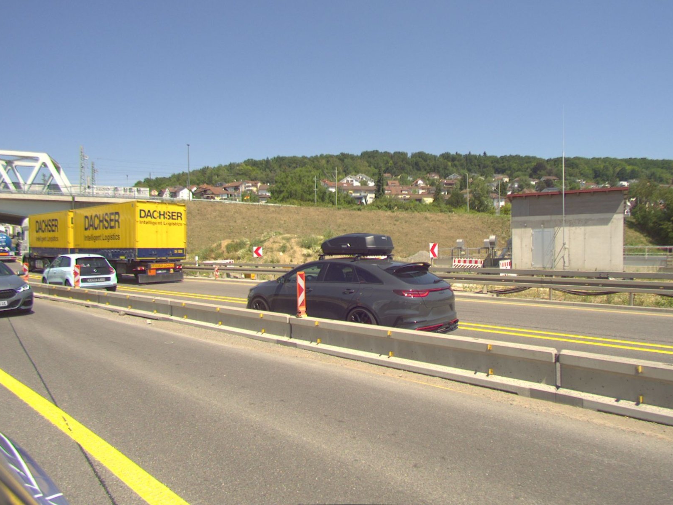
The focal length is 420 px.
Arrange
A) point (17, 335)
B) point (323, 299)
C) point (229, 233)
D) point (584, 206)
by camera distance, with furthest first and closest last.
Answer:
point (229, 233)
point (584, 206)
point (17, 335)
point (323, 299)

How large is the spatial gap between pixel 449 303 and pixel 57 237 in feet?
92.1

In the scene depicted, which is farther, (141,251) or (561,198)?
(561,198)

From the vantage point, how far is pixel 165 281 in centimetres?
2062

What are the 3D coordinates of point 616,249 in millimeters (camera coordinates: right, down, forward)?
(15004, -133, 21938)

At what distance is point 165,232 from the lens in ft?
67.8

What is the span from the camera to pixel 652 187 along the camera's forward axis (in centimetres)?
7581

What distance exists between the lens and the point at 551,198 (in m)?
23.6

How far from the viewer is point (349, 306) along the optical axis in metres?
6.96

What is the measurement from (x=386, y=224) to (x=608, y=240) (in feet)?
150

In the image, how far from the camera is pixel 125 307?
11033 millimetres

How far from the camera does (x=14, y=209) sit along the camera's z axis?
182 feet

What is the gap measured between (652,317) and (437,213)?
219 ft

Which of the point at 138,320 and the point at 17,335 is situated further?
the point at 138,320

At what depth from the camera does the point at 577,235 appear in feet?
75.2

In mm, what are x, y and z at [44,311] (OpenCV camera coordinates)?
(-8033, 1575, 11913)

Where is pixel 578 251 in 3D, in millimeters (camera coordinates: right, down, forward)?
(13502, -53, 22923)

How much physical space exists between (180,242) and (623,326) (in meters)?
19.0

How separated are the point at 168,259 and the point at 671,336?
19.7 meters

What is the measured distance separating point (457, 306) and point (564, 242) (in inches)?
810

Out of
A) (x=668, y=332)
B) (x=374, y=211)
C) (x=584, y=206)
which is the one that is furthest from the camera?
(x=374, y=211)

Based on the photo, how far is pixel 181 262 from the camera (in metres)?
21.4

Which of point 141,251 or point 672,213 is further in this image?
point 672,213
